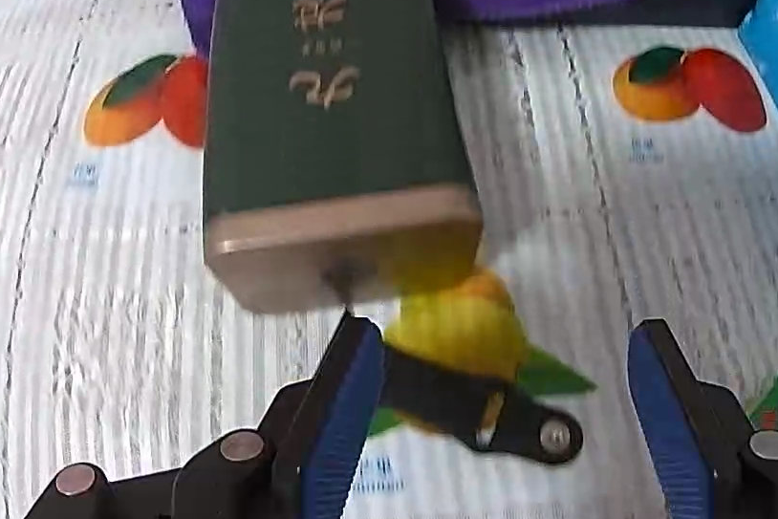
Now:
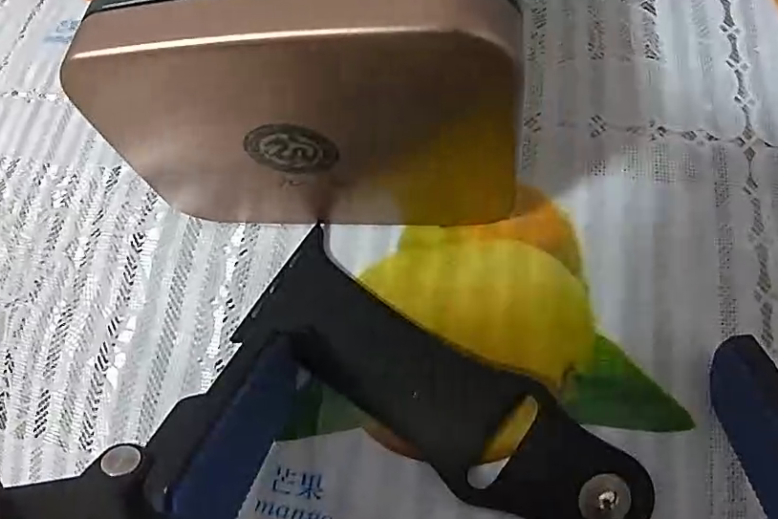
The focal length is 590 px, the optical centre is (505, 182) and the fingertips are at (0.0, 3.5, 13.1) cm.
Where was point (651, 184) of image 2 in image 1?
[546, 247]
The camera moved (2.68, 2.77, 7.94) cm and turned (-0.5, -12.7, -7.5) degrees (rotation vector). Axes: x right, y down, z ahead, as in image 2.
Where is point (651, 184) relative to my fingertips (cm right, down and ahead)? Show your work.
Same point in image 1: (546, 247)
Lens distortion: small
Without the rotation = (546, 247) rotated by (0.5, 12.7, 7.5) degrees = (672, 258)
Parallax in y = 258 - 184 = 74 px
Pixels from centre = 258 - 182 = 76 px
Depth = (focal length * move down - pixels from centre * move ahead) / parallax = (590 * 2.77 - 76 * 7.94) / 74 = (1634.3 - 603.44) / 74 = 1030.86 / 74 = 13.9 cm
Right of the camera = (x - centre x) * depth / focal length = (651 - 505) * 13.9 / 590 = 3.4 cm
Down from the camera = (y - centre y) * depth / focal length = (184 - 182) * 13.9 / 590 = 0.0 cm
Offset = (right, down, depth) - fingertips = (3.4, 0.0, 13.9) - (0.0, 3.5, 13.1) = (3.4, -3.5, 0.8) cm
Between the fingers? no
